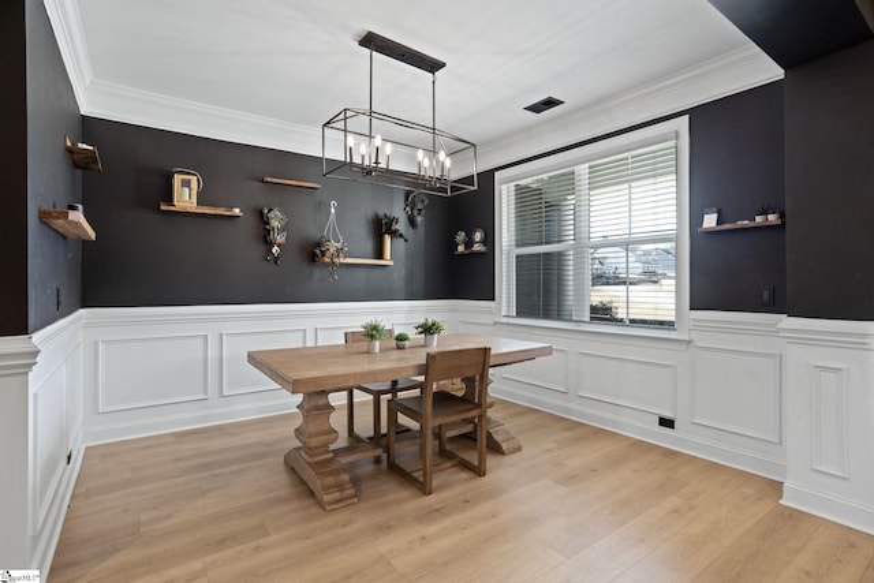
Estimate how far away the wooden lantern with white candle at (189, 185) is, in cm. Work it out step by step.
Edge pixels: (187, 169), (187, 207)
True span ≈ 31.2 cm
Span in pixels = 207 - 169 = 38 px
Focal length ≈ 440 px
Distance from the camera = focal length * true span / span in pixels = 440 * 31.2 / 38 = 361.3 cm
